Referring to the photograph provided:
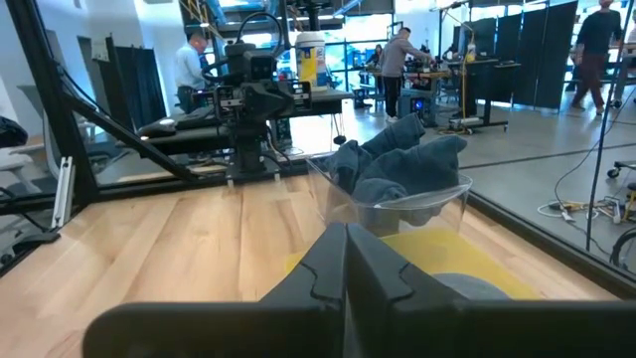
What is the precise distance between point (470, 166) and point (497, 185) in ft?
1.589

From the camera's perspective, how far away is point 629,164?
2545mm

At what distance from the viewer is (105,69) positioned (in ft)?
10.958

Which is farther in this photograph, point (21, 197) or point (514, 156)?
point (514, 156)

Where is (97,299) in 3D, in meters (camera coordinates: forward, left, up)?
(0.379, 0.260, -0.143)

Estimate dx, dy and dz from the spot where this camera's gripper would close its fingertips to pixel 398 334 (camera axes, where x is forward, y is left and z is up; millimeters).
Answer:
(-51, -4, -9)

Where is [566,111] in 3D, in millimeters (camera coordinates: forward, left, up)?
(4399, -3471, 944)

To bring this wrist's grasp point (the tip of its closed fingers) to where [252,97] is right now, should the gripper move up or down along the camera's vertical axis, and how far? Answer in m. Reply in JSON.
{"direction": "up", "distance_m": 0.159}

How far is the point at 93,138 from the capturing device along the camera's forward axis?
2.528ft

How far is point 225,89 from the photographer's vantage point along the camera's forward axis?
541 mm

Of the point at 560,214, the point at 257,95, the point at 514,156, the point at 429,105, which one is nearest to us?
the point at 257,95

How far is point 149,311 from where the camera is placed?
0.111ft

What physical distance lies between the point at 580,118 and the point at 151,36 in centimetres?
592.5

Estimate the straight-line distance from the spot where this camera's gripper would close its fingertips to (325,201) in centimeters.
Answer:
38.0

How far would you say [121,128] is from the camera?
0.664 meters

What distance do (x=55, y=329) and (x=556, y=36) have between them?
207.72 inches

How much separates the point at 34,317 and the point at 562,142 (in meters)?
4.643

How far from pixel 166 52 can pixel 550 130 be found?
16.266 ft

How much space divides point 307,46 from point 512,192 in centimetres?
221.3

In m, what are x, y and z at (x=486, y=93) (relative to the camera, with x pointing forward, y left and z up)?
(4.316, -2.302, 1.165)

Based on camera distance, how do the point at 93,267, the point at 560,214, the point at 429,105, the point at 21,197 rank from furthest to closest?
the point at 429,105
the point at 560,214
the point at 21,197
the point at 93,267

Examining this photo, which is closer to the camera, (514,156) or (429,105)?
(514,156)

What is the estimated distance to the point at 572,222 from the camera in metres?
2.043

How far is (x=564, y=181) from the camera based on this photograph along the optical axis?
2.658 meters

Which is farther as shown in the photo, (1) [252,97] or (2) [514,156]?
(2) [514,156]

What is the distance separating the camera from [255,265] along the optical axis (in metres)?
0.425

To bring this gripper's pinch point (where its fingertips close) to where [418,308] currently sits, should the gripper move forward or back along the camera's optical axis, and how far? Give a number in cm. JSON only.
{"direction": "back", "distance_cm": 5.5}
